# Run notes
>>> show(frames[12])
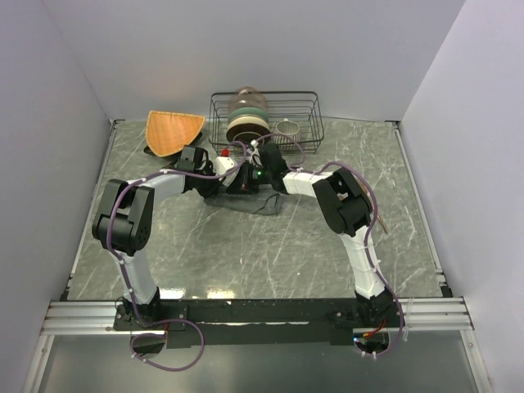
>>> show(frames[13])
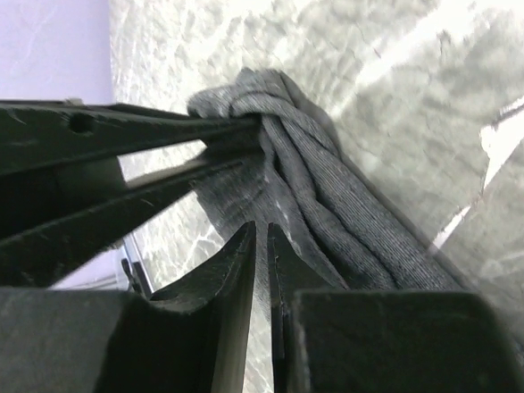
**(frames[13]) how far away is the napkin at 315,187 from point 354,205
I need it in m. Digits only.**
0.021

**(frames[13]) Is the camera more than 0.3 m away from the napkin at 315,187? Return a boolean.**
False

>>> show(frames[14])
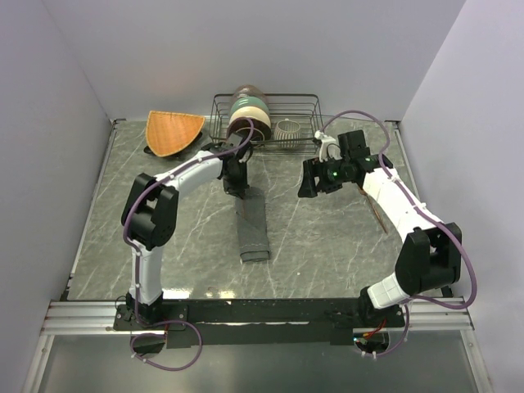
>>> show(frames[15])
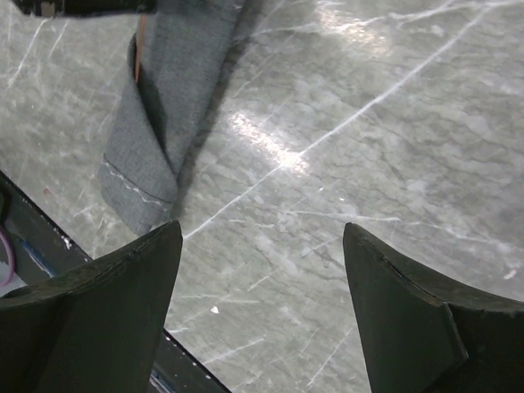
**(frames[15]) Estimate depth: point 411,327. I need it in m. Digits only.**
0.075

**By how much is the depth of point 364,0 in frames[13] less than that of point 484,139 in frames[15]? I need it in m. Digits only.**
0.107

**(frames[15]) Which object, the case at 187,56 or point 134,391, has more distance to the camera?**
case at 187,56

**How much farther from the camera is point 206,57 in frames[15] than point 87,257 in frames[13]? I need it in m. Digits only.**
0.156

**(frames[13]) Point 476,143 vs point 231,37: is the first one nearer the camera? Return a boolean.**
True

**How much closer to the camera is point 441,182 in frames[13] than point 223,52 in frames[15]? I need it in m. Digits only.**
0.168

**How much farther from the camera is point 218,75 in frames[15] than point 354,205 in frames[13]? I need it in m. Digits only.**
0.172

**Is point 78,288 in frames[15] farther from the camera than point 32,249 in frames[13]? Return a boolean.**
False

